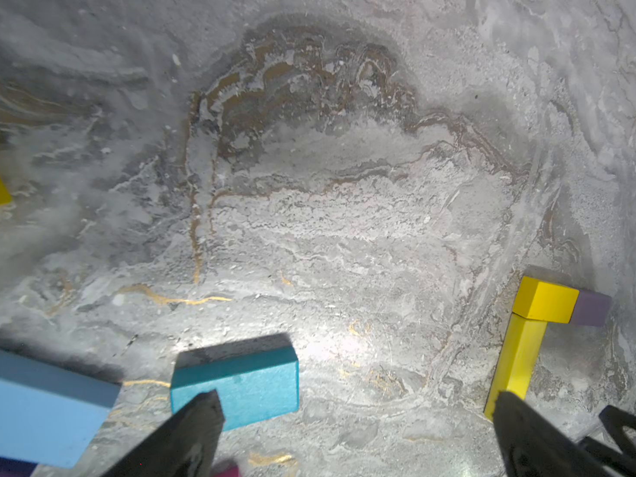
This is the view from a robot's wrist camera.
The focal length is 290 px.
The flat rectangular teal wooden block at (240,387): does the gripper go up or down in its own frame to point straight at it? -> Move the gripper down.
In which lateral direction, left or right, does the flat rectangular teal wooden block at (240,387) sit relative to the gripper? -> Left, no doubt.
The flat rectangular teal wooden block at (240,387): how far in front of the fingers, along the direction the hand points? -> Looks like 3.7 centimetres.
